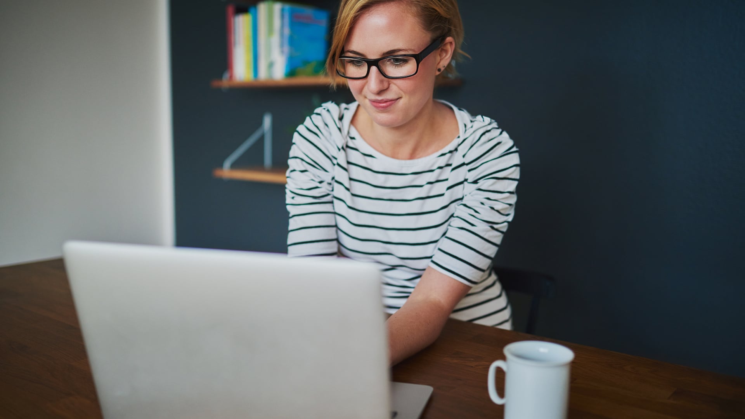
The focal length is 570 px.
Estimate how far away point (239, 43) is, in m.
2.53
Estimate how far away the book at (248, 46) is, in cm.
248.8
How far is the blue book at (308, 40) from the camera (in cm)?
235.4
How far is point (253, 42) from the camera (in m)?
2.45
